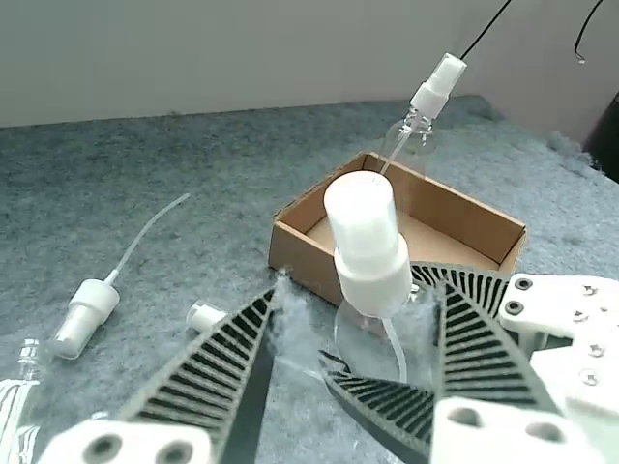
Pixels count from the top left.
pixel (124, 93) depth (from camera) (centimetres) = 43
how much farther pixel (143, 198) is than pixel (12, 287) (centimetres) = 9
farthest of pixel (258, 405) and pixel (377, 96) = pixel (377, 96)
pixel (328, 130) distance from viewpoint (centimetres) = 52
